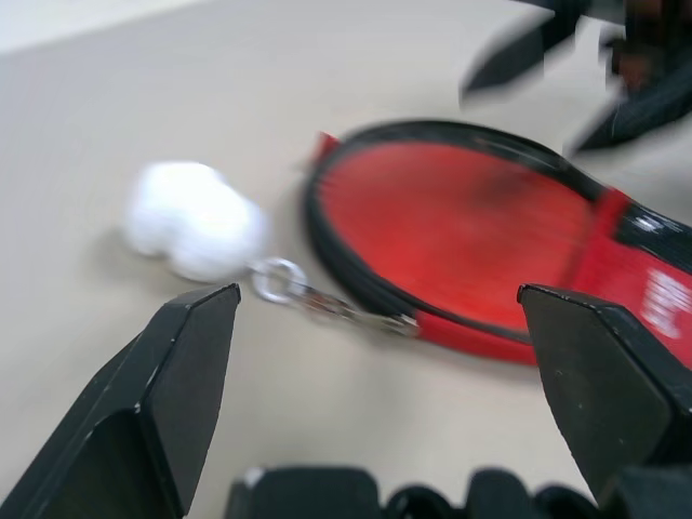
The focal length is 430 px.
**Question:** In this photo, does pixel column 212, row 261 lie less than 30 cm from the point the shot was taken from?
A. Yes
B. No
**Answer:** A.

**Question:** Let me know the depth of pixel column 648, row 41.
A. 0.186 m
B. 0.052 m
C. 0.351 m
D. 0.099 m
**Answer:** A.

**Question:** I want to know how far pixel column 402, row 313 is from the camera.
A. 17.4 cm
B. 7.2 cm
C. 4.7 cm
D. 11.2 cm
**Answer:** A.

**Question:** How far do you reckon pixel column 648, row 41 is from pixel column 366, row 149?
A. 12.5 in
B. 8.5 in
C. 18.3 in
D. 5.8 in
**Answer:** D.

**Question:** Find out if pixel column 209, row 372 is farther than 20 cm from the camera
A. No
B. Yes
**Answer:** A.

